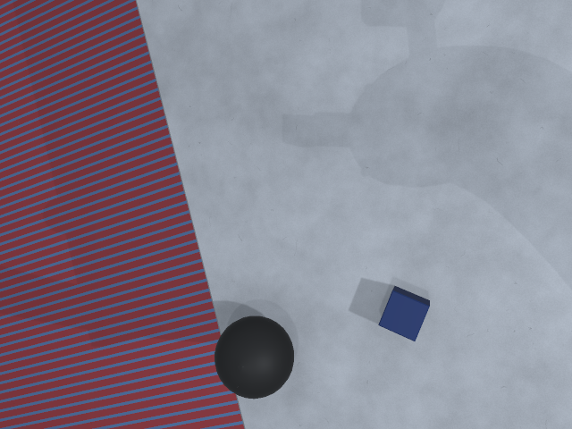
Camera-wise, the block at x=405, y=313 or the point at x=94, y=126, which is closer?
block at x=405, y=313

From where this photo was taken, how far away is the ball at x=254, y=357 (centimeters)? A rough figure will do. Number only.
38

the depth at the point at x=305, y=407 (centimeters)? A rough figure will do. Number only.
43

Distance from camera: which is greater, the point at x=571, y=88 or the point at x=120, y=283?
point at x=120, y=283

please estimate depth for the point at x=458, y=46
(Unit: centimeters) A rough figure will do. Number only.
40

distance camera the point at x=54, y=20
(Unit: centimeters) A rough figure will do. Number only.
162

